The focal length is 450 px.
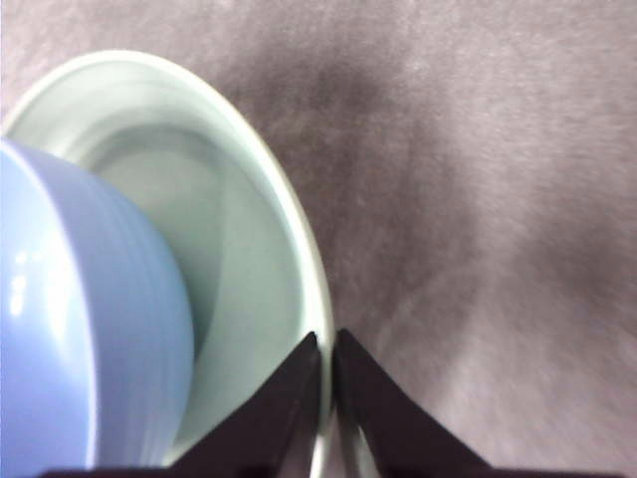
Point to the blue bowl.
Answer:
(80, 330)

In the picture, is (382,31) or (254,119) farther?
(254,119)

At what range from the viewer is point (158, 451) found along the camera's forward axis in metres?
0.127

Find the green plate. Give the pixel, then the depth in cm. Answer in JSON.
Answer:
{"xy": [249, 259], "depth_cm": 16.3}

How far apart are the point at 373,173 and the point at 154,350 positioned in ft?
0.354

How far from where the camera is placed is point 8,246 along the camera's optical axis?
0.187 m

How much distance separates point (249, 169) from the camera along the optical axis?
15.7cm

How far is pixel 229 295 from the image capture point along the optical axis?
0.167m

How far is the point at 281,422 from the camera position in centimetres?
7.7

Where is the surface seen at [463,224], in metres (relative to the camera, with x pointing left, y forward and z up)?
(-0.050, 0.165, 0.005)

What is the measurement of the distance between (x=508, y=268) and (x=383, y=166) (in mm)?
63

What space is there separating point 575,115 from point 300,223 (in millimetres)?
101

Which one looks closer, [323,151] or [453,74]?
[453,74]

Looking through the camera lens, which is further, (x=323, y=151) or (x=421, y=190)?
(x=323, y=151)

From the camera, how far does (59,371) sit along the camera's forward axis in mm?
188

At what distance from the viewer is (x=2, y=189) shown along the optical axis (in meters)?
0.171

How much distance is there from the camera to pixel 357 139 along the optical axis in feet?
0.631

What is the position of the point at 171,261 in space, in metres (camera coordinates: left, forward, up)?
(0.052, 0.151, -0.008)

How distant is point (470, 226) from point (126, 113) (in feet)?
0.452
